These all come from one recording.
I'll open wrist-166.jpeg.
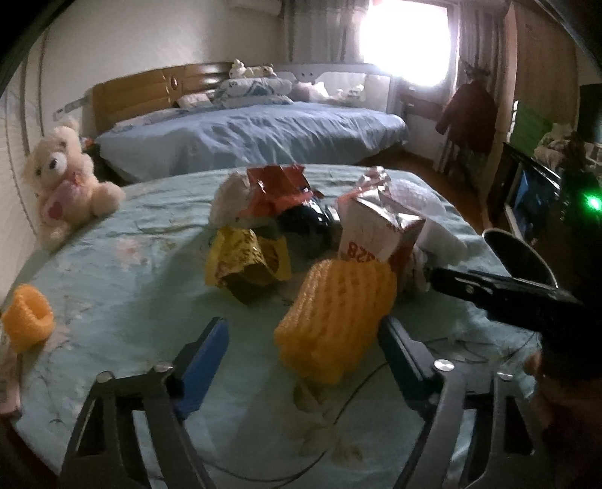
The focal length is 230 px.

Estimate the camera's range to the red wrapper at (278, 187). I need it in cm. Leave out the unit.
25
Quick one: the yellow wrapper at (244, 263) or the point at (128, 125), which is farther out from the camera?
point at (128, 125)
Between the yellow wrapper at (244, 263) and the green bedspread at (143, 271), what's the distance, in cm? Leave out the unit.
14
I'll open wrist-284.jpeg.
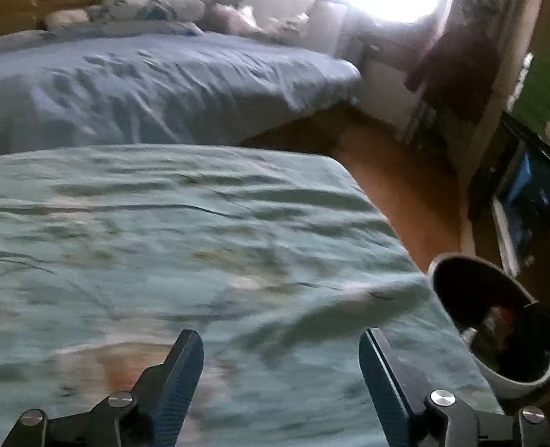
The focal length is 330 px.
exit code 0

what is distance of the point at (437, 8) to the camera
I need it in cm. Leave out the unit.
180
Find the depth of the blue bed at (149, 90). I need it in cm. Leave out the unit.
56
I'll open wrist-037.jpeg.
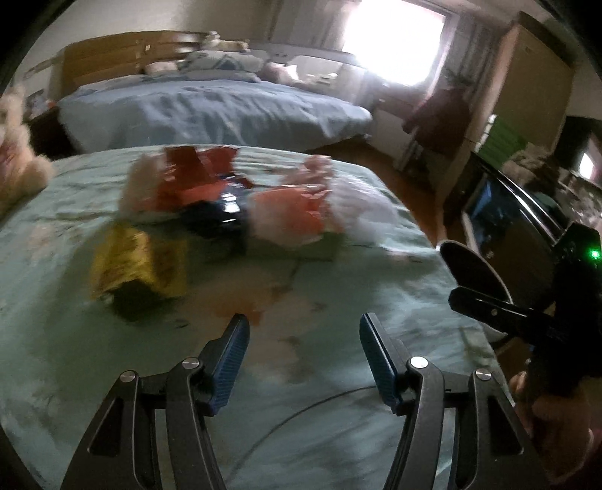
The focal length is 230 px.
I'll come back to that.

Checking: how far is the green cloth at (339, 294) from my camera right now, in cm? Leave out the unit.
22
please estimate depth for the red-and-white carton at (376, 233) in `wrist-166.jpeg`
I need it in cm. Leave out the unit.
17
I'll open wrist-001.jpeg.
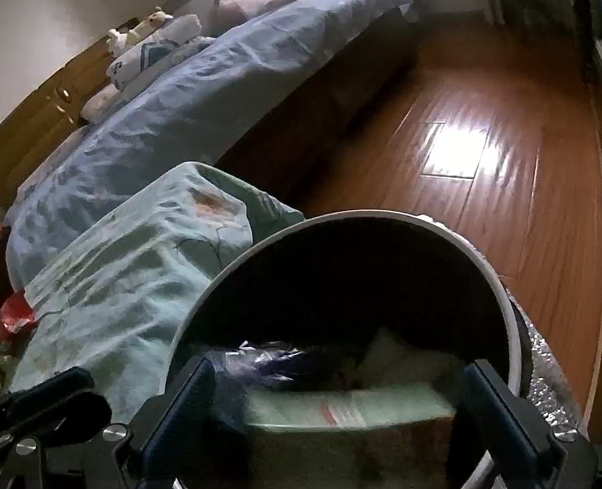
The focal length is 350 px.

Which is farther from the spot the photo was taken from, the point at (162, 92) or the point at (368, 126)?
point at (368, 126)
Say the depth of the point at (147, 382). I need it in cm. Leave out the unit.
18
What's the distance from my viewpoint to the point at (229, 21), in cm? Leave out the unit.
180
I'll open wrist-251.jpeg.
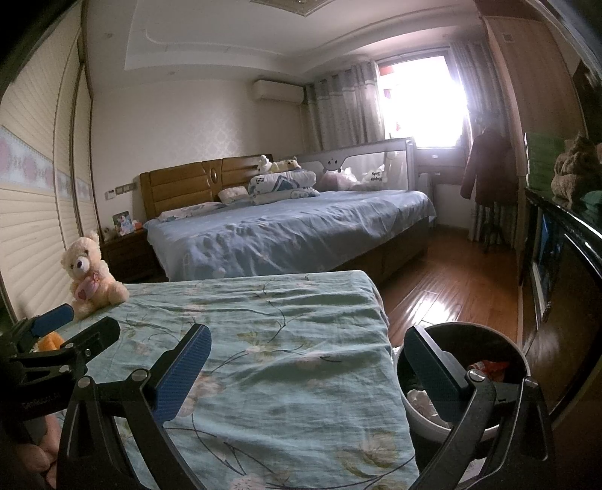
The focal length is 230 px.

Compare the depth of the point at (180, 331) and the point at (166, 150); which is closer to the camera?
point at (180, 331)
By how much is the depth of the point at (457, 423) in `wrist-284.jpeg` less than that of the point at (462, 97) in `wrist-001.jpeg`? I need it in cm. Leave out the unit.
102
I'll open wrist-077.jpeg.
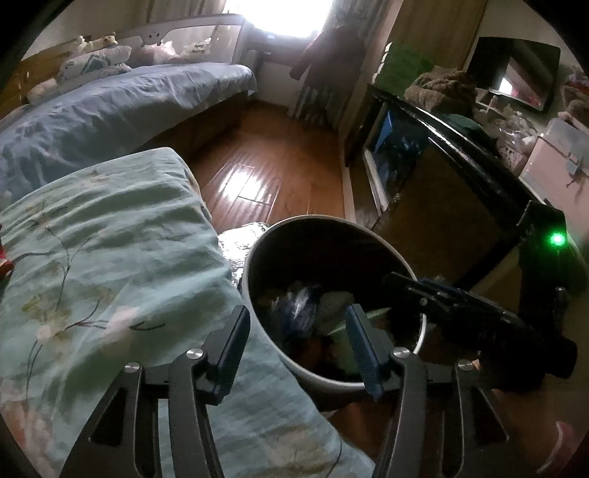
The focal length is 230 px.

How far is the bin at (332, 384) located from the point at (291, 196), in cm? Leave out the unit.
99
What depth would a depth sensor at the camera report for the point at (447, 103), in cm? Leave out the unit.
56
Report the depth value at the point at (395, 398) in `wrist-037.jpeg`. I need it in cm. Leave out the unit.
6
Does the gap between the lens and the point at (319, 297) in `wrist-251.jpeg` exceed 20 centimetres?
Yes.
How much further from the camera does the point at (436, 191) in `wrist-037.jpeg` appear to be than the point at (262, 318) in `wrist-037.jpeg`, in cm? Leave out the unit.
159
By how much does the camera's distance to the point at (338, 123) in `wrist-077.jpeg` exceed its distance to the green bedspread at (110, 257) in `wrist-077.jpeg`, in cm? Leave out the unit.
154
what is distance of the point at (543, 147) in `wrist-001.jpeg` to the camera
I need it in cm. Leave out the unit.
77
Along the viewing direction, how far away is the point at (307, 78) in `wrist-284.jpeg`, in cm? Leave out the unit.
110
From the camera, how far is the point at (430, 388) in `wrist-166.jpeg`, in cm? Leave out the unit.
6
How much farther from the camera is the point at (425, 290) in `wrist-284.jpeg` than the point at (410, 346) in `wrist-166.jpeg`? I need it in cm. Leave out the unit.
21
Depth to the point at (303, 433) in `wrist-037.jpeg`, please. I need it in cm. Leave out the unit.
13
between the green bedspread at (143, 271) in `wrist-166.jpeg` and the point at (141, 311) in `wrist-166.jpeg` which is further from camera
green bedspread at (143, 271) in `wrist-166.jpeg`
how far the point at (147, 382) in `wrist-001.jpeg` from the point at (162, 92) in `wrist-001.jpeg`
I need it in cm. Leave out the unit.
71
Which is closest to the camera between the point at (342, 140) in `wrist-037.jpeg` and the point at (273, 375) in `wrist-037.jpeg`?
point at (273, 375) in `wrist-037.jpeg`
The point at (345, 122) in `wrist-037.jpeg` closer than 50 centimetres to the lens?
No.
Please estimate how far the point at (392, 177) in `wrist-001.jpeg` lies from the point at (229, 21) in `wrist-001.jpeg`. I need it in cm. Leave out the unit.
162
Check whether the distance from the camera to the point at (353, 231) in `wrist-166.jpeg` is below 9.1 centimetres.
No.
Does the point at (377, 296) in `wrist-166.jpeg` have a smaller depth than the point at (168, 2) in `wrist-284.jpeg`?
Yes.
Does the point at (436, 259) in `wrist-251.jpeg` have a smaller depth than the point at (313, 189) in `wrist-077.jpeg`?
No.
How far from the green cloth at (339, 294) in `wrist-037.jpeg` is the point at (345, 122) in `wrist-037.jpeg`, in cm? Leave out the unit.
120
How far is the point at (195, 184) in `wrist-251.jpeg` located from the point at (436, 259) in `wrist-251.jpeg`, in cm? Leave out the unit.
240
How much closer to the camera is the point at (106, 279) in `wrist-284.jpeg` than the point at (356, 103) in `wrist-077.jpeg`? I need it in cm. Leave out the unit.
107
